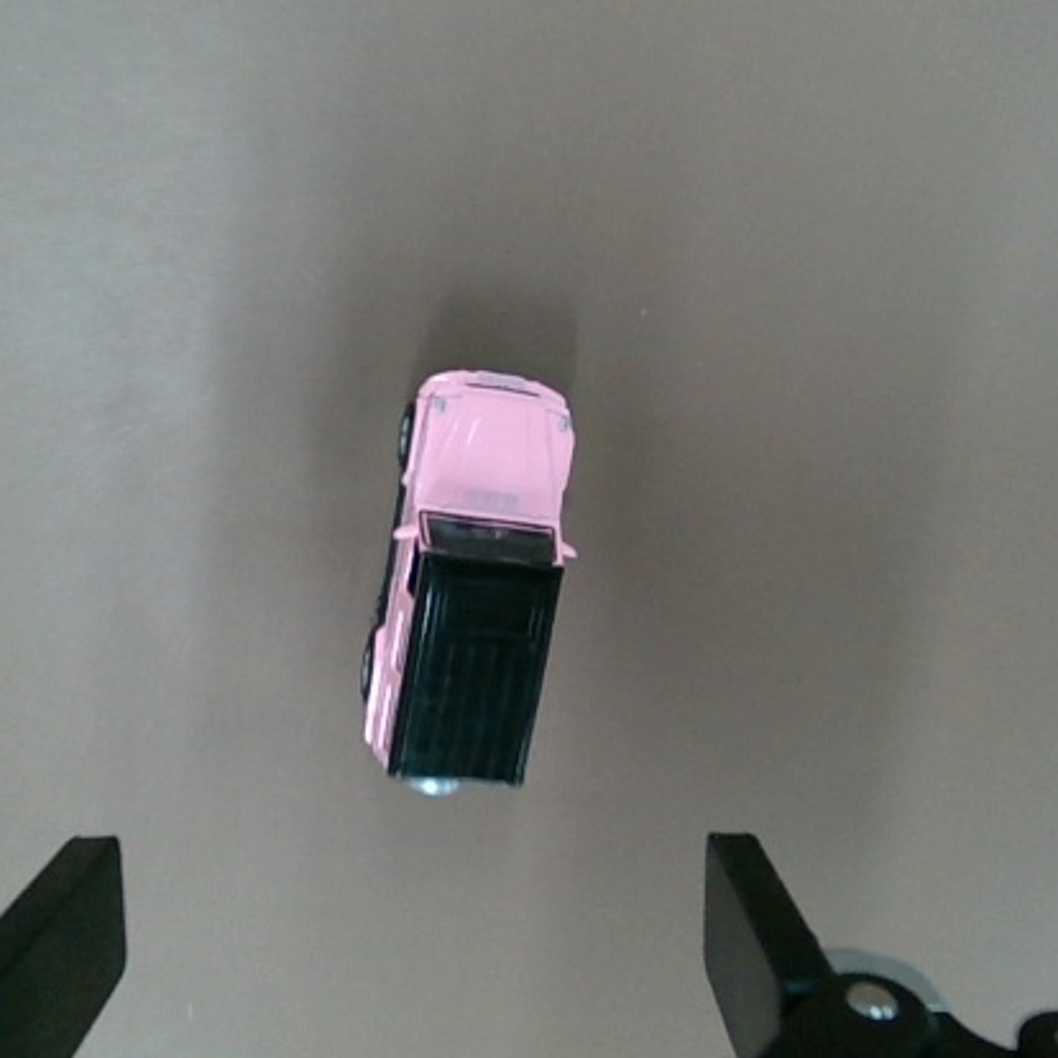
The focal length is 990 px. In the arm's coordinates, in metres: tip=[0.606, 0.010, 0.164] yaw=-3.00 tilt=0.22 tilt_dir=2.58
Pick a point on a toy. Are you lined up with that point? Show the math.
Toy: at (471, 614)
Where the gripper would land: (362, 562)
Error right in the picture ≈ 0.029 m
Error up in the picture ≈ -0.004 m
Picture right, in the arm's axes = (cos(yaw), sin(yaw)) = (cos(-3.00), sin(-3.00)) = (-0.990, -0.141)
Picture up, in the arm's axes = (-sin(yaw), cos(yaw)) = (0.141, -0.990)
Move = error right × picture right + error up × picture up = 0.029 × (-0.990, -0.141) + (-0.004) × (0.141, -0.990) = (-0.029, 0.000) m
New position = tip + move = (0.606, 0.010) + (-0.029, 0.000) = (0.577, 0.010) m
Length of the move = √((-0.029)² + 0.000²) = 0.029 m
Lined up (within 0.02 m)? 0.029 ≥ 0.02, so no
